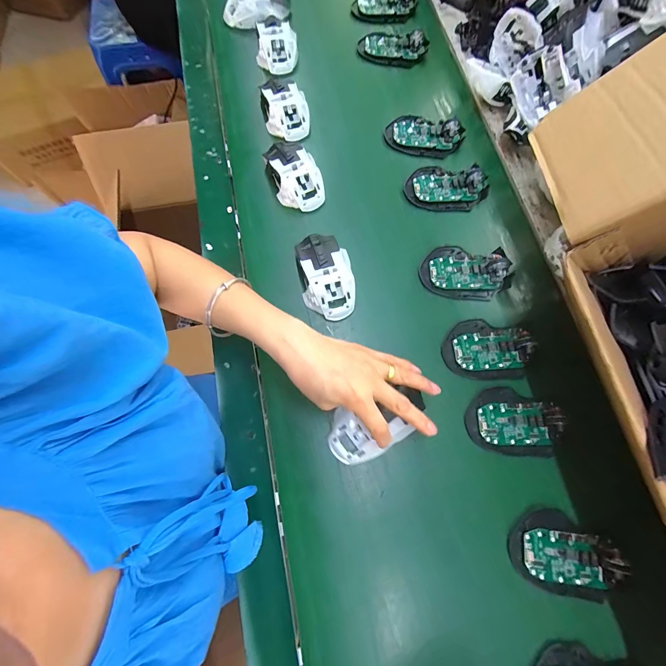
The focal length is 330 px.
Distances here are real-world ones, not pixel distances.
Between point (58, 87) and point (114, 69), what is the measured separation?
17.0 cm

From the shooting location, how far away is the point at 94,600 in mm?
169

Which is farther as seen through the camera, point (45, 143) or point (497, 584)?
point (45, 143)

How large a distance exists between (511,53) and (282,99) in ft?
1.22

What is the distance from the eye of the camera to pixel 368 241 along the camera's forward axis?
1.763 ft

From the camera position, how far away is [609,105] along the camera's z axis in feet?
1.01

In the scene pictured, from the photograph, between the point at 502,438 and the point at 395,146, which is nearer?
the point at 502,438

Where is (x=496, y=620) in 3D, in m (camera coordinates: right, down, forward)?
(0.166, 0.293, 0.332)

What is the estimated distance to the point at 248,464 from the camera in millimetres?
355

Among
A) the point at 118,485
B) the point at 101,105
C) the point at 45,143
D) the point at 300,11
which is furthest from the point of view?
the point at 45,143

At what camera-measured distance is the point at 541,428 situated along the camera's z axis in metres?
0.37

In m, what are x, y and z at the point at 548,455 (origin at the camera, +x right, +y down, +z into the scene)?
(0.239, 0.136, 0.363)

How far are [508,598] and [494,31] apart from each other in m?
0.78

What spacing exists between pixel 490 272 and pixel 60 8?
213.5 cm

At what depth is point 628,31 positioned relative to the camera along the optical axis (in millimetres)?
417

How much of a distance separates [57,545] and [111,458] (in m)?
0.05

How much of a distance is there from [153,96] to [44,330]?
112.1 centimetres

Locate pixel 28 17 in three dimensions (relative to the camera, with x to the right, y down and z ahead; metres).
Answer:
(-1.347, -1.397, 1.445)

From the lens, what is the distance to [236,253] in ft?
1.45

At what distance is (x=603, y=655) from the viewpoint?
0.31 m

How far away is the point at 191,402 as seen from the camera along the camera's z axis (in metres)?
0.27

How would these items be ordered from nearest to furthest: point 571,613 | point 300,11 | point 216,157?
1. point 571,613
2. point 216,157
3. point 300,11

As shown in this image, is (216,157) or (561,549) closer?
(561,549)
